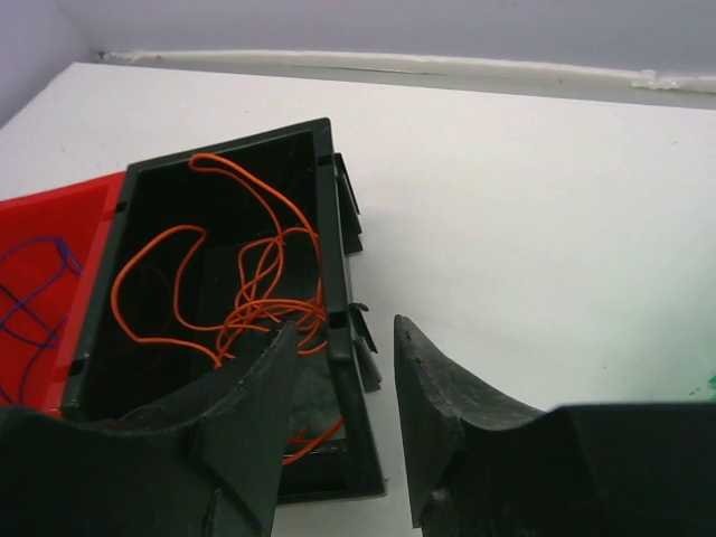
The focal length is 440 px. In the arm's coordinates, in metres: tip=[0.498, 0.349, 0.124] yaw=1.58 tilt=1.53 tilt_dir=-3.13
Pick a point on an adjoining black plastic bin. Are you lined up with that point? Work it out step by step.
Adjoining black plastic bin: at (118, 375)
Spot straight below the gripper: (354, 347)
Gap right in the image ~ -0.110 m
Gap up in the image ~ 0.007 m, after correcting for the viewing angle (in raw pixels, the point is below the landing spot)
Image right, in the arm's axes = (cos(yaw), sin(yaw)) = (cos(1.58), sin(1.58)) = (-0.009, 1.000)
Image up, in the arm's axes = (-sin(yaw), cos(yaw)) = (-1.000, -0.009)
Move = gap right * image right + gap up * image up = -0.110 * (-0.009, 1.000) + 0.007 * (-1.000, -0.009) = (-0.006, -0.110) m
New position = tip + move = (0.498, 0.349) + (-0.006, -0.110) = (0.492, 0.239) m
Distance to move = sqrt((-0.006)**2 + (-0.110)**2) = 0.110 m
Lined up (within 0.02 m)? 0.110 >= 0.02, so no
